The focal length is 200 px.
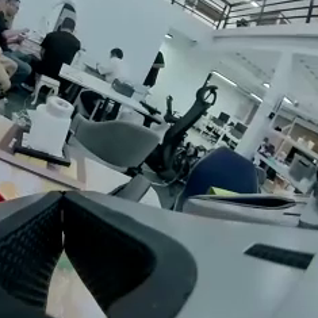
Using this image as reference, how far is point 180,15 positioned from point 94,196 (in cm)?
555.6

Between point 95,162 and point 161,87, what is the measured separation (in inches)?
200.17

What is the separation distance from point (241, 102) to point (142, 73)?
4.317 m

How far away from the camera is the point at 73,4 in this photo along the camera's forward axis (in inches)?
91.63

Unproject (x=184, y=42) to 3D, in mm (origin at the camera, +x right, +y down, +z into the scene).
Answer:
(857, -2865, 5019)

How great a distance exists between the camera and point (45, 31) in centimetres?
236.7

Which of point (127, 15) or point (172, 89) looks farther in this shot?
point (172, 89)

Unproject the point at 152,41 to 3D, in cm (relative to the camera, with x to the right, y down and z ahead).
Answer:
(1.6, -189.5, 314.4)

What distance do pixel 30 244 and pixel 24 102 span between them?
2495mm

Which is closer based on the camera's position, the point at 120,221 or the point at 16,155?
the point at 120,221

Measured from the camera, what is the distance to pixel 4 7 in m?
1.277

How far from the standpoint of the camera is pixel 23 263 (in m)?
0.073

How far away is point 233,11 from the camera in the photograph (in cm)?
462.3

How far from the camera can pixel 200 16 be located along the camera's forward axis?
475.1 cm

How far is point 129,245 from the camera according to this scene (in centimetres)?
8.0

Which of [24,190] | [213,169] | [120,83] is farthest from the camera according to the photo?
[120,83]

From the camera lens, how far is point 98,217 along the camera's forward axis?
0.089 meters
